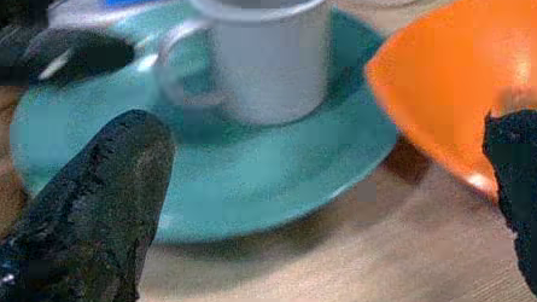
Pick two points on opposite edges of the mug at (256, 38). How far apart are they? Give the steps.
Real size ≈ 9.1 cm
Opposite edges: (170, 31), (328, 45)
Size in the image = √((328 - 170)² + (45 - 31)²) = 159 px
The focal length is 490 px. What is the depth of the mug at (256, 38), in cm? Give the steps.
Depth = focal length × real size / size in the image = 490 × 9.1 / 159 = 28.0 cm
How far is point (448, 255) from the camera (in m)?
0.235
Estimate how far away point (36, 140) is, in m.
0.274
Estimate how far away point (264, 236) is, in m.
0.247
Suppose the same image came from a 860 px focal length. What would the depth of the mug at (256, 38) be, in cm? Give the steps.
Depth = focal length × real size / size in the image = 860 × 9.1 / 159 = 49.2 cm
